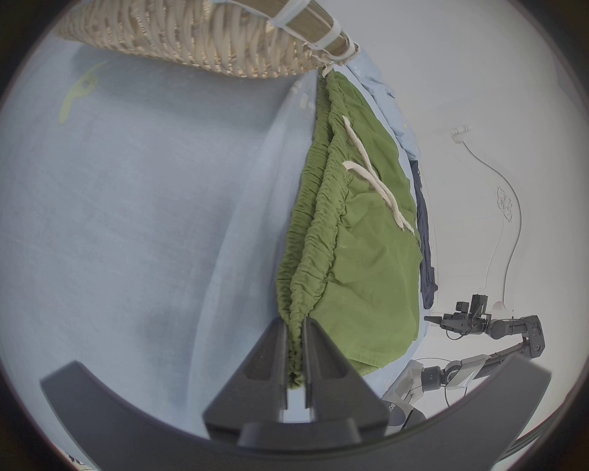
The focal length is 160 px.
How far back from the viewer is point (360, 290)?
4.70 inches

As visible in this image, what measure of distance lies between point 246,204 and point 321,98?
0.168m

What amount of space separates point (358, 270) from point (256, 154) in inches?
4.37

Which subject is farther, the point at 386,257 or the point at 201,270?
the point at 386,257

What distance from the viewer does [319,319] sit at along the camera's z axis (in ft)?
0.317

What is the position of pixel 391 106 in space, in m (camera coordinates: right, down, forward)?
(0.419, -0.551, 0.496)

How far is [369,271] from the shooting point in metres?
0.124

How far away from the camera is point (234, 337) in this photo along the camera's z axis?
7.2 cm

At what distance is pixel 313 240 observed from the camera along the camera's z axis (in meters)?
0.097

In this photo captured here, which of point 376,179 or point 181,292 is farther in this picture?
point 376,179

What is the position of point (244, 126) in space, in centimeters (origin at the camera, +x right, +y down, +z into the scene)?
(-3.2, -7.3, 9.1)

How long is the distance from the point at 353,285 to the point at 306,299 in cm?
4.8

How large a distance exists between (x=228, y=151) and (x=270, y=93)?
0.077 metres

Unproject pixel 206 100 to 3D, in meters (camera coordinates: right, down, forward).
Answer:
(-0.055, -0.086, 0.075)

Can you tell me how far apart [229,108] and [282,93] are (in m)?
0.063

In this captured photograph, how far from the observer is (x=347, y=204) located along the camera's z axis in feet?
0.409

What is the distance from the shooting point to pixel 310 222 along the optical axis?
0.105 meters

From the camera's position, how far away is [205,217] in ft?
0.237

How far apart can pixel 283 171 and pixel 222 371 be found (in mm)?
130

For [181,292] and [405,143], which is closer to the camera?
[181,292]

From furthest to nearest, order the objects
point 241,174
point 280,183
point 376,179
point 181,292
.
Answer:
point 376,179, point 280,183, point 241,174, point 181,292

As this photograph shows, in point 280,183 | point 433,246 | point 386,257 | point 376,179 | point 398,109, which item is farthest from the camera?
point 433,246

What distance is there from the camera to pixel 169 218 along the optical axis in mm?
61
